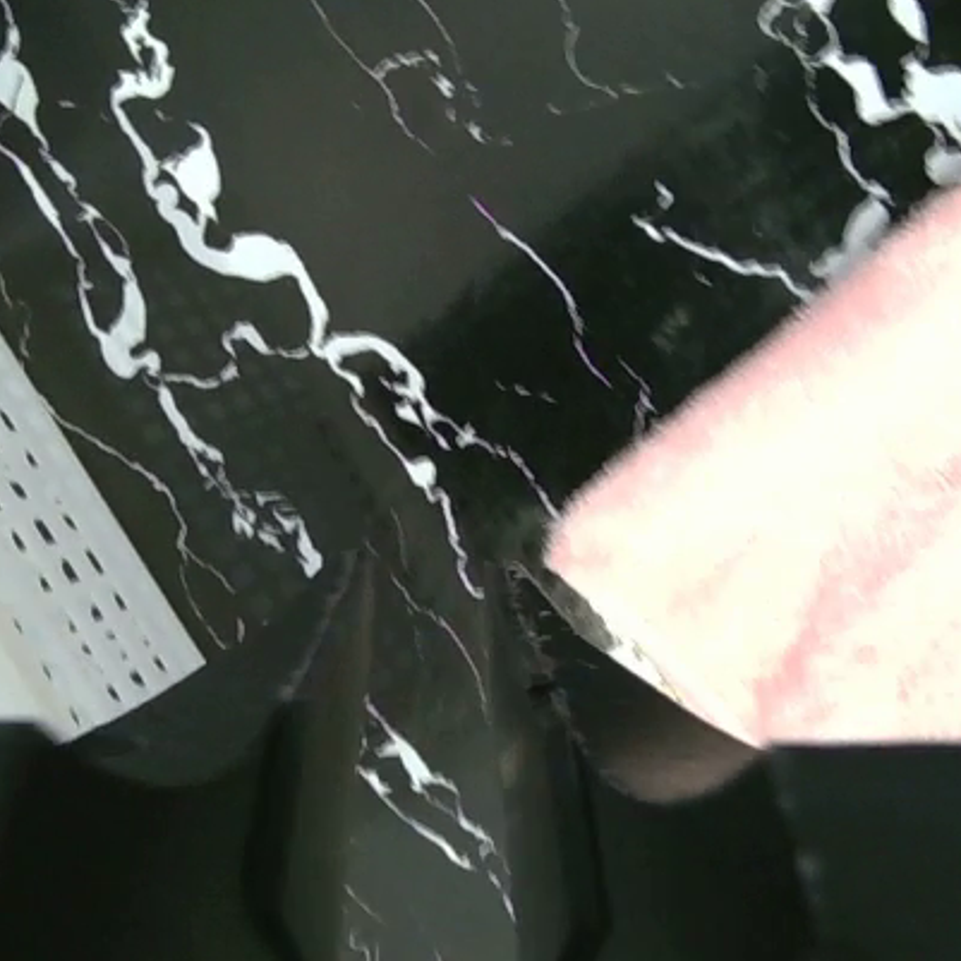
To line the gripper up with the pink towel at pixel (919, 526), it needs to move 10.3cm to the right.
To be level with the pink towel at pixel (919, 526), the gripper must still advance 3.6cm.
